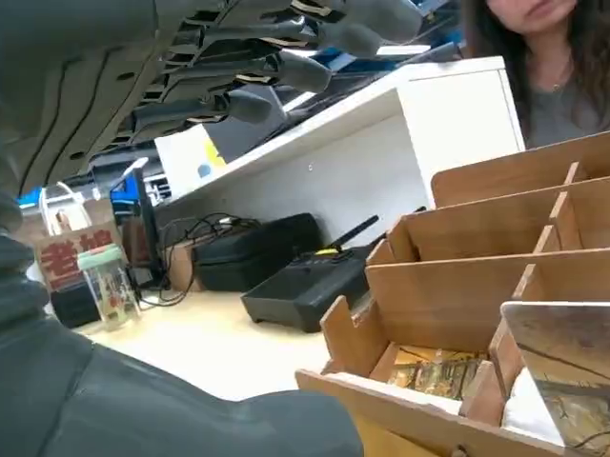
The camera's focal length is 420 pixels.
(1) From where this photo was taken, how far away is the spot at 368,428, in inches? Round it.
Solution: 7 in
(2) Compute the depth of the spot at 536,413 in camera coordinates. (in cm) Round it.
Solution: 14 cm
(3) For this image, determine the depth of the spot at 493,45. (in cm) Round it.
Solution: 71 cm
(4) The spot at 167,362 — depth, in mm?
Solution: 504 mm
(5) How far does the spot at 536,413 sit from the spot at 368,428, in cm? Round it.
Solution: 7 cm
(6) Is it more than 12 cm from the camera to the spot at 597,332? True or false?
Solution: false
